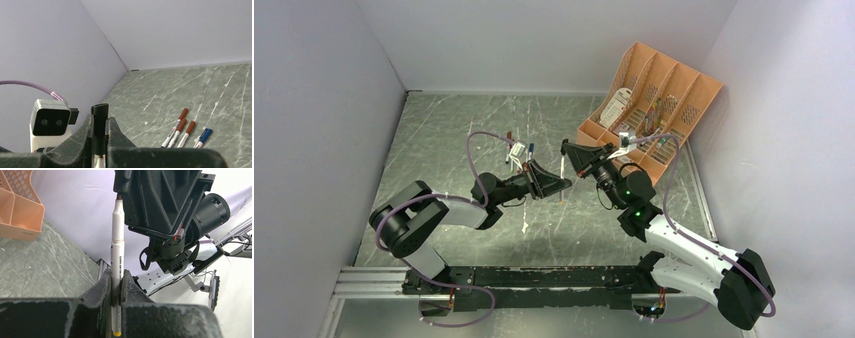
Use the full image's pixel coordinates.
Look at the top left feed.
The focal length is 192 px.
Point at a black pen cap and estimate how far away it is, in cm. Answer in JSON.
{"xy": [99, 118], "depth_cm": 14.5}
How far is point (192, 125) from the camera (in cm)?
48.3
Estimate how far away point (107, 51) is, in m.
0.92
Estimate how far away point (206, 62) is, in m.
0.66
